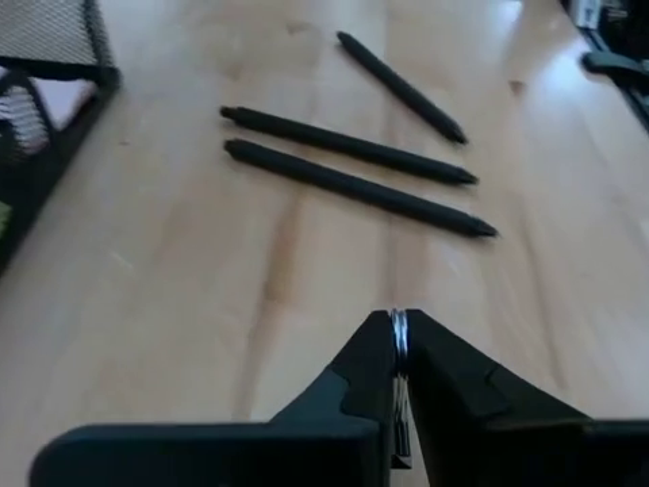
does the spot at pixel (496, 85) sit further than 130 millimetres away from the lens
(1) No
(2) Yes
2
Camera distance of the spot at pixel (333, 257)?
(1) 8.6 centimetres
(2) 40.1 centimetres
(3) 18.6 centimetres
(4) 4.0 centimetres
3
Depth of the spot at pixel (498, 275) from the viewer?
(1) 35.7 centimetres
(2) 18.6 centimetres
2
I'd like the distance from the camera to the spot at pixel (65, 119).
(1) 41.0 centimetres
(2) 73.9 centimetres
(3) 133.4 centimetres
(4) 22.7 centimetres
4
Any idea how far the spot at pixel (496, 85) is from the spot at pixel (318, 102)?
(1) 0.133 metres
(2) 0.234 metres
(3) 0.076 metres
1
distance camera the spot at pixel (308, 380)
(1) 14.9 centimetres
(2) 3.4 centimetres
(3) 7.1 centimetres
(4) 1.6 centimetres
1
